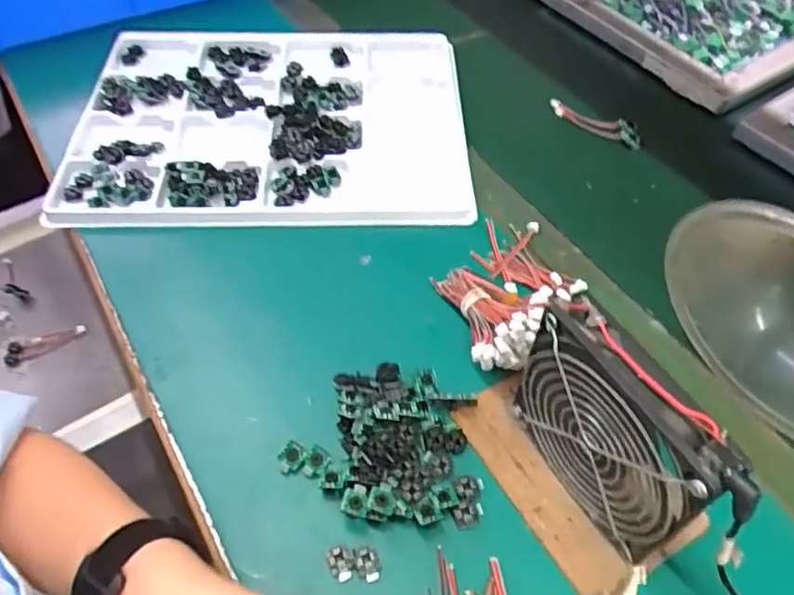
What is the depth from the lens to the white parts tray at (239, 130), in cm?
61.0
